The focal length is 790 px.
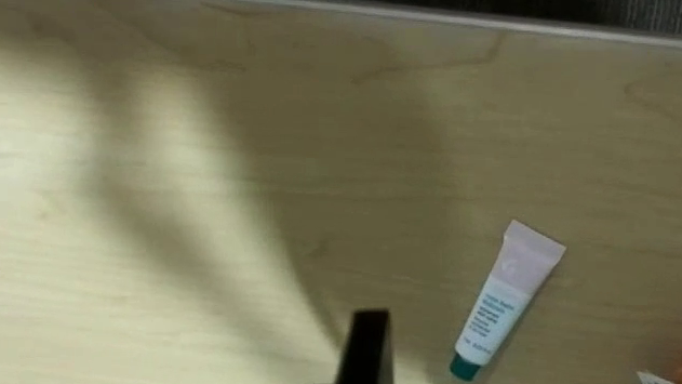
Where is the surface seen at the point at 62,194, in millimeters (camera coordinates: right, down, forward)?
(-116, 2, 360)

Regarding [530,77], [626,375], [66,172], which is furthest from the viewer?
[66,172]

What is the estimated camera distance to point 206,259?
0.35 metres

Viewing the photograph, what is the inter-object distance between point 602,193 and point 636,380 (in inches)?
3.28

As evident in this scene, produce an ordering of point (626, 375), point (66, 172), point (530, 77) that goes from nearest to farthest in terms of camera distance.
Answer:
point (530, 77), point (626, 375), point (66, 172)

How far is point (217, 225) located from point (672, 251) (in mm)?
187

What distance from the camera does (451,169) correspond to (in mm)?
309

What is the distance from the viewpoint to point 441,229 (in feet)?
1.04

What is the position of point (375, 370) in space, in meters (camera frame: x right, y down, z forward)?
(0.006, 0.029, 0.130)

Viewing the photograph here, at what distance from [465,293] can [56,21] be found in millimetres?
192

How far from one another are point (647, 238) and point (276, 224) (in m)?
0.15

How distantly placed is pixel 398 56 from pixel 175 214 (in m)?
0.12

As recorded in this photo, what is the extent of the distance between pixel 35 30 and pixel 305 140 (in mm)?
114

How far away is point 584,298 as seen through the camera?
1.013 feet

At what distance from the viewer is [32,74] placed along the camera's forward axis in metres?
0.35

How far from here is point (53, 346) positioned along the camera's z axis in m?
0.39

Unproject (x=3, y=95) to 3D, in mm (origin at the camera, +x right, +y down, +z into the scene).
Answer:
(-135, -38, 353)

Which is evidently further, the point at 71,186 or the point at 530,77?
the point at 71,186

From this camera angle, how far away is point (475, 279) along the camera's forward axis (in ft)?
1.05

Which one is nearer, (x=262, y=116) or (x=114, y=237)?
(x=262, y=116)

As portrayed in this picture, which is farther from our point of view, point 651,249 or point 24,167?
point 24,167

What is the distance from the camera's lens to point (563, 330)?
315 mm

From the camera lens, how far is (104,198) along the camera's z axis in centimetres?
35.5
